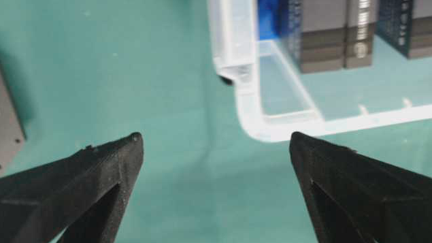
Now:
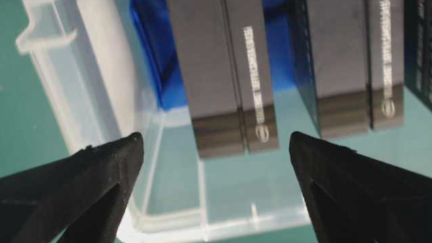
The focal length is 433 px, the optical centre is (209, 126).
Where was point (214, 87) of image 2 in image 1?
[327, 3]
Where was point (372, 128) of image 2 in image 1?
out of view
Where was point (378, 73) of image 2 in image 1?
out of view
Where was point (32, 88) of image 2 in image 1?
[116, 13]
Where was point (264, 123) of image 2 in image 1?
[364, 40]
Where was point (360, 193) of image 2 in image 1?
on the gripper
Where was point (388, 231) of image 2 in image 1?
on the gripper
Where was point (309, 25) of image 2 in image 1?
out of view
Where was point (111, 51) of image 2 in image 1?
out of view
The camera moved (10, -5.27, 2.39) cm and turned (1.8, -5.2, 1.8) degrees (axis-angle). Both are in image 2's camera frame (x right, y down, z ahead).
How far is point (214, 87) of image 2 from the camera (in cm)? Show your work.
Match in image 1: (327, 3)
Lens distortion: small
With the camera's turn undone = (327, 3) rotated by (-1.8, 5.2, -1.8) degrees = (365, 10)
Parallax in x = 365 - 214 = 151 px
Pixels from centre = 365 - 209 = 156 px
Depth = (focal length · move right - pixels from centre · move ahead) / parallax = (433 · 10 - 156 · 2.39) / 151 = (4330 - 372.84) / 151 = 3957.16 / 151 = 26.2 cm
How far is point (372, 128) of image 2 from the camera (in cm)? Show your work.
Match in image 1: out of view, so can't triangulate
Depth ≈ 27.5 cm
